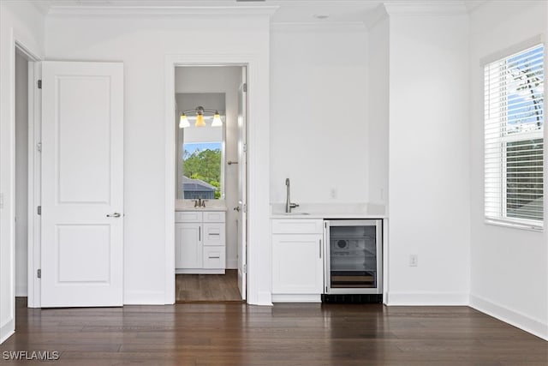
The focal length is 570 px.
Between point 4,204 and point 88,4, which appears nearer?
point 4,204

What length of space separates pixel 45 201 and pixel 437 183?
11.9ft

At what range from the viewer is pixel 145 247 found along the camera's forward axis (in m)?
5.43

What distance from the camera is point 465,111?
543cm

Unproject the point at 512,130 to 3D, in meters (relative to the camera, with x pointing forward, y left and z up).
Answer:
(4.75, -1.97, 0.43)

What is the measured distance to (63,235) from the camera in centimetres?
526

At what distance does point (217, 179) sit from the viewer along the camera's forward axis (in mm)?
7625

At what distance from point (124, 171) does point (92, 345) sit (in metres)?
1.86

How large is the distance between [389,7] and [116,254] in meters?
3.40

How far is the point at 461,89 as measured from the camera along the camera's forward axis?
17.8 feet

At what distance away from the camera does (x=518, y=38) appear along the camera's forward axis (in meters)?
4.59

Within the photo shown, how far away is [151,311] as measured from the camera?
512 centimetres

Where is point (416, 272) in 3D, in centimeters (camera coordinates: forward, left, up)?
(541, -134, -84)

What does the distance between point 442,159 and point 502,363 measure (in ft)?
7.38

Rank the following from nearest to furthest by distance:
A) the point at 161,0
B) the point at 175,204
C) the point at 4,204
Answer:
the point at 4,204 < the point at 161,0 < the point at 175,204

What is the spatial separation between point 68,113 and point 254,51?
1816 millimetres

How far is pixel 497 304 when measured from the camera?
4914 millimetres

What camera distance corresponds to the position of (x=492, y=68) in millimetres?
5031

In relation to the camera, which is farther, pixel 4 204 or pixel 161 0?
pixel 161 0

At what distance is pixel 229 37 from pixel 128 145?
1396 millimetres

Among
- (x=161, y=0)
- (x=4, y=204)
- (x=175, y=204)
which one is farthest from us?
(x=175, y=204)

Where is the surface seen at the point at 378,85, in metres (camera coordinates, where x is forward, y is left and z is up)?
(5.71, -1.04, 0.97)
